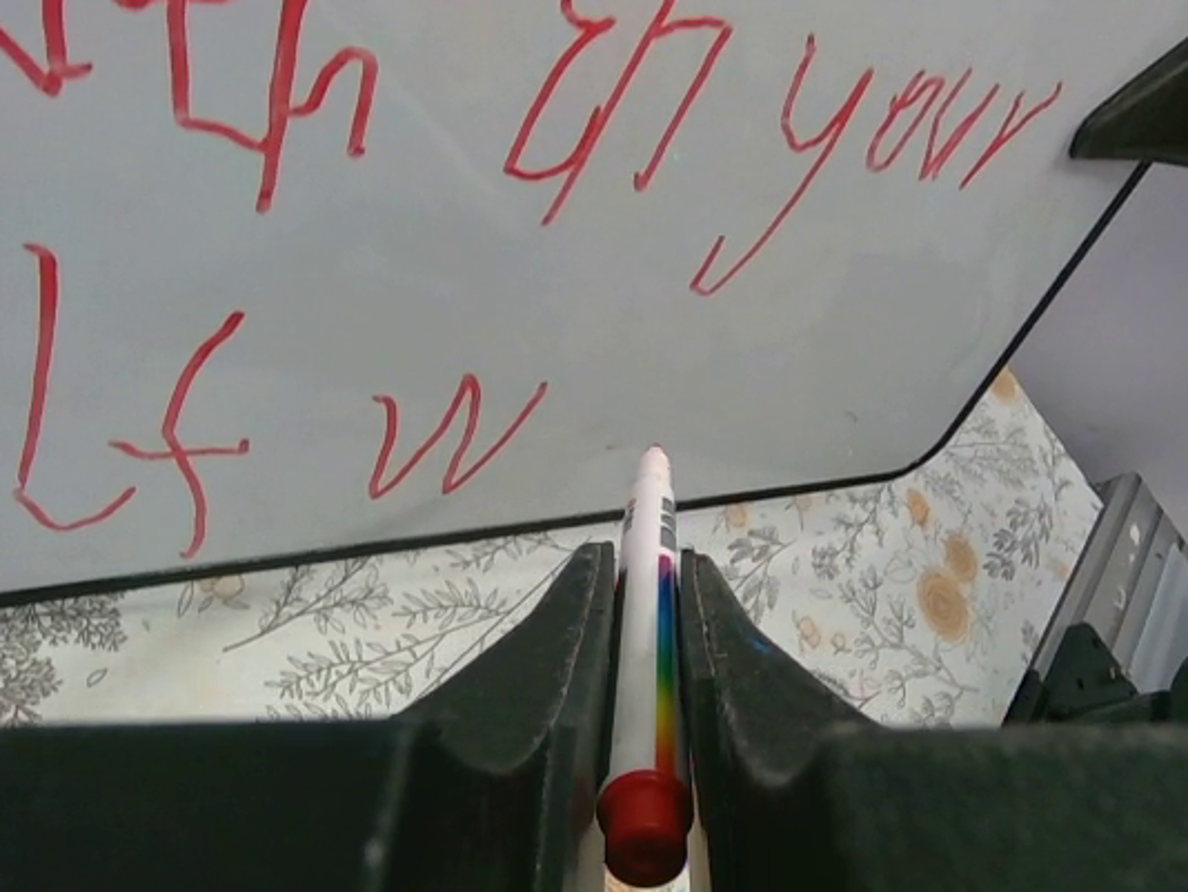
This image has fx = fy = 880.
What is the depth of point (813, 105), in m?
0.203
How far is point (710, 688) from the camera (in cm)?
8.6
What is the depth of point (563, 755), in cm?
6.7
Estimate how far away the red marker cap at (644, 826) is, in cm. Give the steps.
Actual span ≈ 1.1 cm
Opposite edges: (644, 772), (644, 886)
Span in the image = 886 - 772 = 114 px
Distance = focal length × actual span / span in the image = 880 × 1.1 / 114 = 8.5 cm
